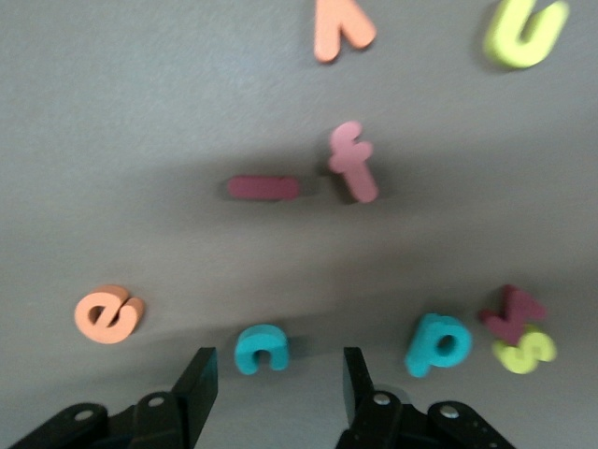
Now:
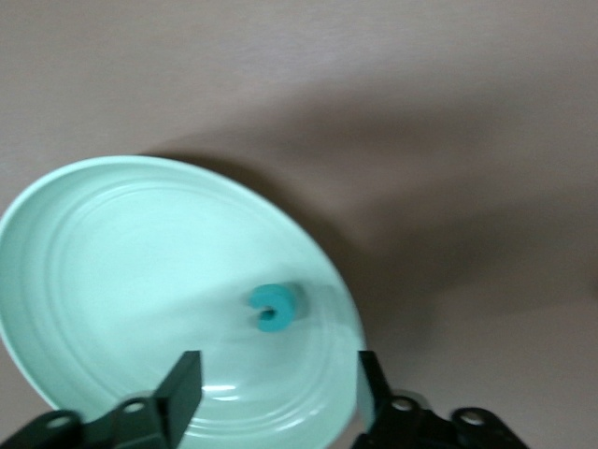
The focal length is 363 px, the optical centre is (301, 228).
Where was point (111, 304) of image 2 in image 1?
out of view
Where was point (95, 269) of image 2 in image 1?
out of view
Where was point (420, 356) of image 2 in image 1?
out of view
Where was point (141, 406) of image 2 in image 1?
on the gripper
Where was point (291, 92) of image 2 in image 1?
out of view
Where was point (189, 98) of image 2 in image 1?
out of view
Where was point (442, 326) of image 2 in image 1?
out of view
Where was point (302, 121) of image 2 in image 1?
out of view
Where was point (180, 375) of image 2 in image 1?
on the gripper
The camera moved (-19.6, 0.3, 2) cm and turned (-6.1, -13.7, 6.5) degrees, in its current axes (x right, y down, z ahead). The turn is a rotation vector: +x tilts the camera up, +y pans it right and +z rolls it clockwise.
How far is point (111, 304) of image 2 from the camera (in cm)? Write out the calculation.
Match in image 1: out of view, so can't triangulate
Depth by eye ≈ 20.7 cm
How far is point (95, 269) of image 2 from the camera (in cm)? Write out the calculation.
Match in image 1: out of view, so can't triangulate
Depth by eye ≈ 19.9 cm
